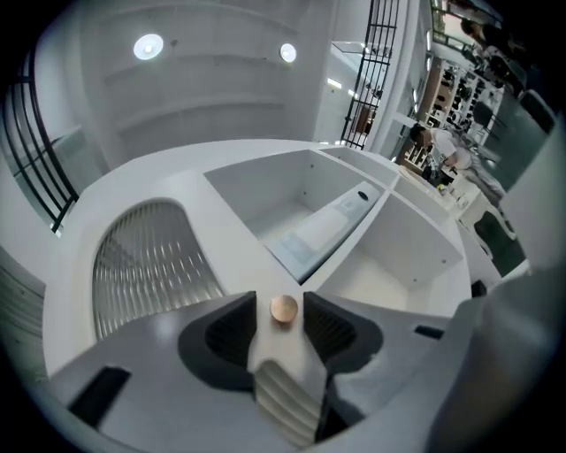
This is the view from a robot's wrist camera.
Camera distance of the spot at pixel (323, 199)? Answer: The spot at pixel (323, 199) sits about 52.2 cm away.
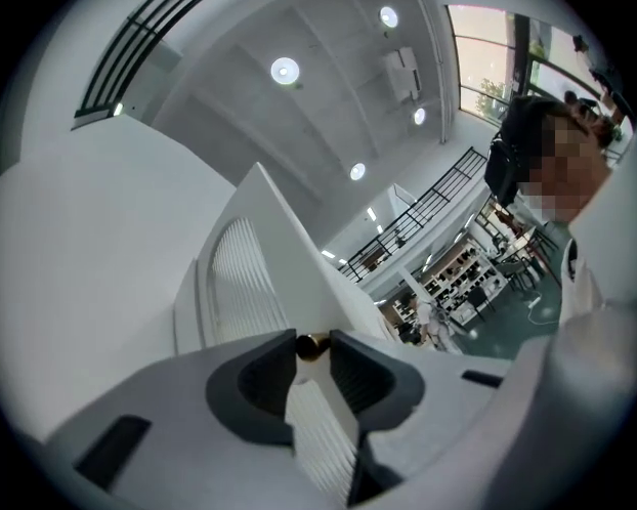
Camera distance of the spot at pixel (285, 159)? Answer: The spot at pixel (285, 159) sits about 398.7 cm away.
